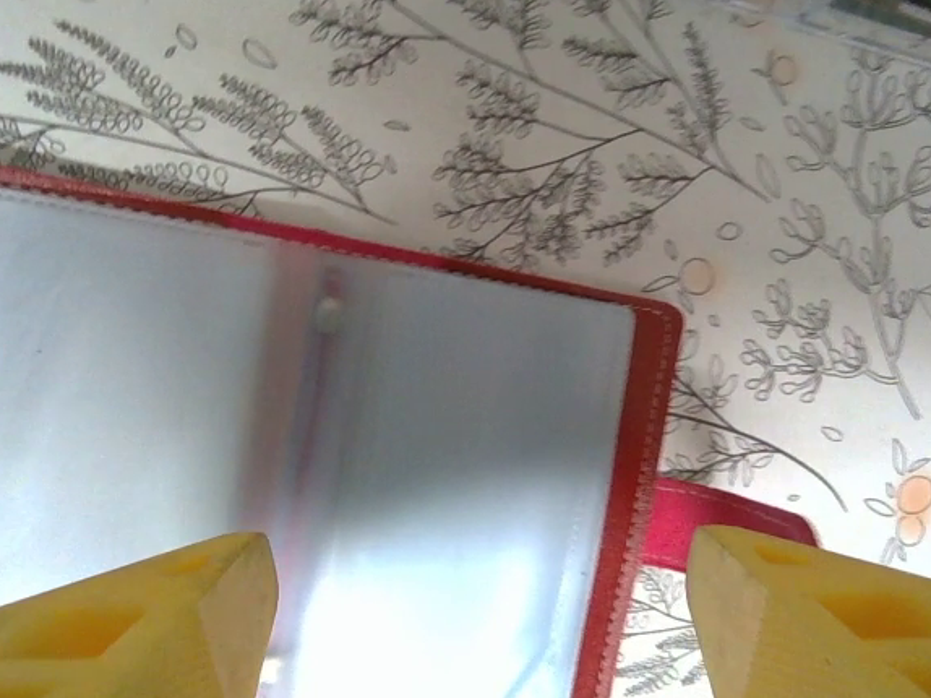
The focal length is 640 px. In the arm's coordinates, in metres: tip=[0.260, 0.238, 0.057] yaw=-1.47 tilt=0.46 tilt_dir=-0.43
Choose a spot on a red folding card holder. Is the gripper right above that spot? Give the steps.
Red folding card holder: pixel (438, 416)
Where the gripper would land: (430, 475)
Offset right in the picture ≈ 0.002 m
Offset up in the picture ≈ 0.013 m
Picture right, in the arm's axes = (cos(yaw), sin(yaw)) = (cos(-1.47), sin(-1.47)) = (0.101, -0.995)
Picture up, in the arm's axes = (-sin(yaw), cos(yaw)) = (0.995, 0.101)
Move = offset right × picture right + offset up × picture up = 0.002 × (0.101, -0.995) + 0.013 × (0.995, 0.101) = (0.013, -0.001) m
Goal = tip + move = (0.260, 0.238) + (0.013, -0.001) = (0.273, 0.237) m
Distance to move = √(0.013² + (-0.001)²) = 0.013 m
Lined up (within 0.02 m)? 0.013 < 0.02, so yes
